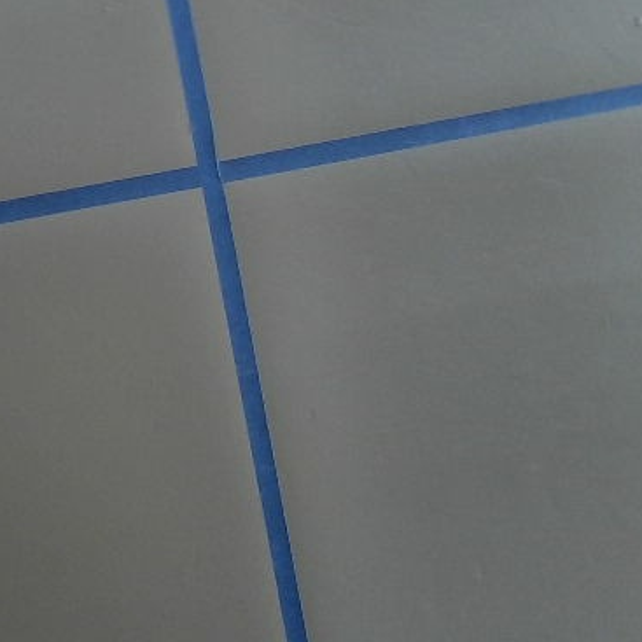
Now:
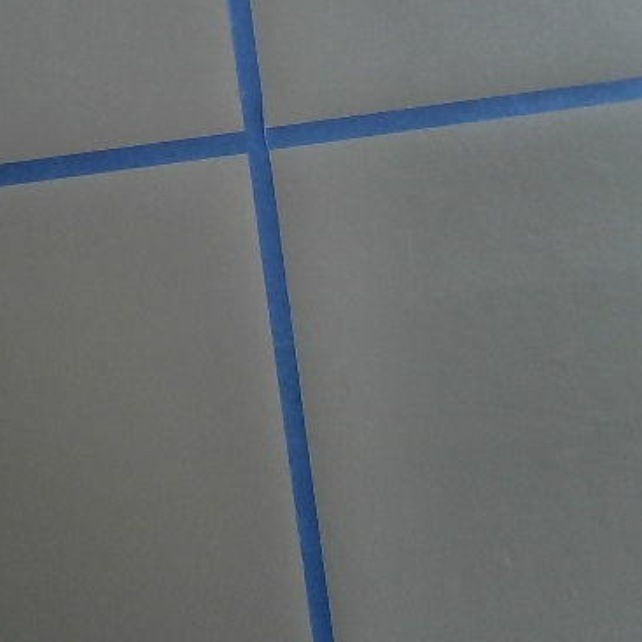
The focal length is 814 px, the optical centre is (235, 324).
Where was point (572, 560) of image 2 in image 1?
[542, 571]
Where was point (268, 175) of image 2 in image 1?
[223, 208]
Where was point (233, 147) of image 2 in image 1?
[187, 182]
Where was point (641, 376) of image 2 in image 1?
[600, 387]
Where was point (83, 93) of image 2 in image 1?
[35, 136]
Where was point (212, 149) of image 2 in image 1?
[166, 185]
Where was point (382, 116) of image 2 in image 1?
[332, 144]
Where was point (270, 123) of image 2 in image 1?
[222, 157]
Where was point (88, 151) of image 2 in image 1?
[43, 193]
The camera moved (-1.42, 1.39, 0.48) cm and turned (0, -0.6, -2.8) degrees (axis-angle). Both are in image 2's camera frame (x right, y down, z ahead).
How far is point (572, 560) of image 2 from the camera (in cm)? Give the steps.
Same point in image 1: (542, 571)
Lens distortion: small
Corrected for the turn = (542, 571) rotated by (0, 0.6, 2.8) degrees = (539, 587)
Disparity in x = 539 - 572 = -33 px
Pixels from centre = 539 - 235 = 304 px
Depth = (focal length * move right - pixels from centre * move ahead) / disparity = (814 * (-1.42) - 304 * 0.48) / (-33) = (-1155.88 - 145.92) / (-33) = -1301.8 / (-33) = 39.4 cm
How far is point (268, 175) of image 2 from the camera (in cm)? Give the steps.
Same point in image 1: (223, 208)
Lens distortion: small
Corrected for the turn = (223, 208) rotated by (0, 0.6, 2.8) degrees = (237, 208)
Disparity in y = 208 - 175 = 33 px
Pixels from centre = 208 - 324 = -116 px
Depth = (focal length * move down - pixels from centre * move ahead) / disparity = (814 * 1.39 - (-116) * 0.48) / 33 = (1131.46 - (-55.68)) / 33 = 1187.14 / 33 = 36.0 cm
